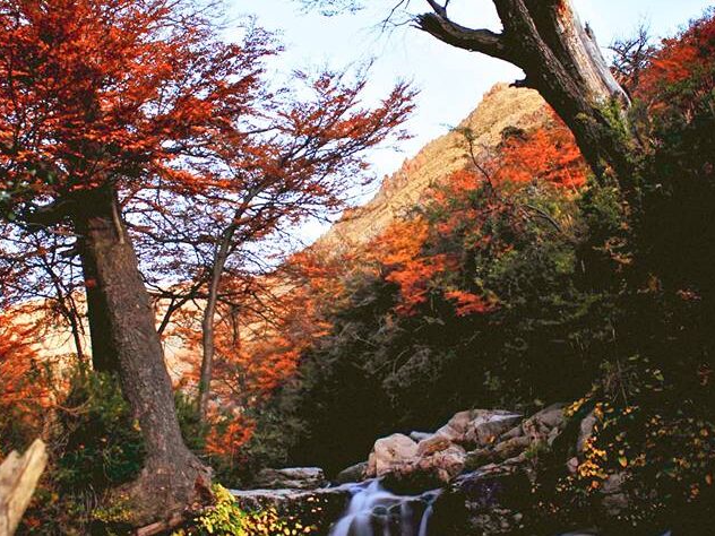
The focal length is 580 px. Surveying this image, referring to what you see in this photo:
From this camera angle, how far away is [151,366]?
7742mm

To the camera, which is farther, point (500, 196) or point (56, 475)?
point (500, 196)

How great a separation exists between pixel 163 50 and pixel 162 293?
462 centimetres

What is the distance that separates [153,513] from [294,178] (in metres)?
5.39

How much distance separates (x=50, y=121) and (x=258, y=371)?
12.7 m

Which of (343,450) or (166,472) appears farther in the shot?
(343,450)

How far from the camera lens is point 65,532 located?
6.32 meters

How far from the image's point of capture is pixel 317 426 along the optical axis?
627 inches

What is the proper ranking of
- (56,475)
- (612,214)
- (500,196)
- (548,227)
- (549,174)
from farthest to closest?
(549,174), (500,196), (548,227), (56,475), (612,214)

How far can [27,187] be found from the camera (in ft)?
14.0

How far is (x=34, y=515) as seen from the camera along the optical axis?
6.10 m

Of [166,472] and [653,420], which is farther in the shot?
[166,472]

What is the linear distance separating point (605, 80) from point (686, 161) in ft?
9.21

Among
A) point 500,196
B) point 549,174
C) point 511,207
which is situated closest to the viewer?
point 511,207

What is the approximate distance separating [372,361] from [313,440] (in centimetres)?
303

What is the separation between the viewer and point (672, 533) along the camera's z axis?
4336mm

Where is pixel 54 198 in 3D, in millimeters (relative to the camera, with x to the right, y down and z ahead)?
(-4069, -936, 7758)

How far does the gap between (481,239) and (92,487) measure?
8161 millimetres

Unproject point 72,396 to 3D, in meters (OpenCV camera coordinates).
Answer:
(-3.43, 1.55, 6.96)

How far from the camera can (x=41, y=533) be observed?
6129mm

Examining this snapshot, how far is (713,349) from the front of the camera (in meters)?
3.42

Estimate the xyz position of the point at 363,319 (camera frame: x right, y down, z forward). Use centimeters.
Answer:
(18, 146, 1631)

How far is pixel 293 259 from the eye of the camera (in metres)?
10.6
